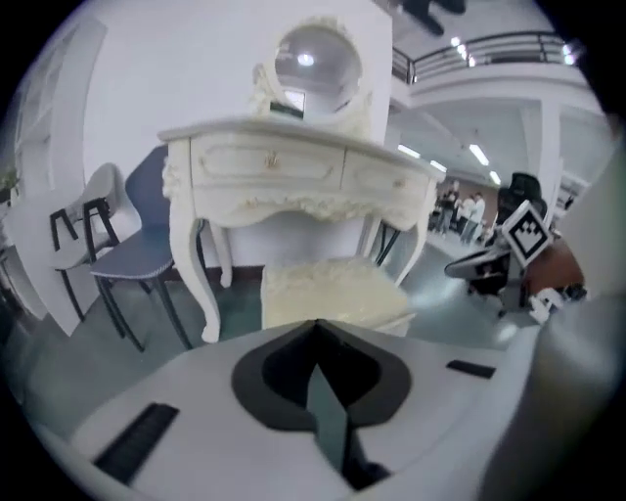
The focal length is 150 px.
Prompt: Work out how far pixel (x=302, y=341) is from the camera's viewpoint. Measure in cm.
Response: 8.6 centimetres

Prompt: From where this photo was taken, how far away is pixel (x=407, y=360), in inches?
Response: 2.1 inches

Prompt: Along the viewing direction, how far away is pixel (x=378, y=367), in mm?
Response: 51 millimetres

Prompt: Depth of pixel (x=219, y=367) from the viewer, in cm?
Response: 4.9 centimetres

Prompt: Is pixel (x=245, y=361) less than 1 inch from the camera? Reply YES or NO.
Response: NO

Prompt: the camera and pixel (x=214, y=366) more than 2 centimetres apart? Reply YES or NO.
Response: YES

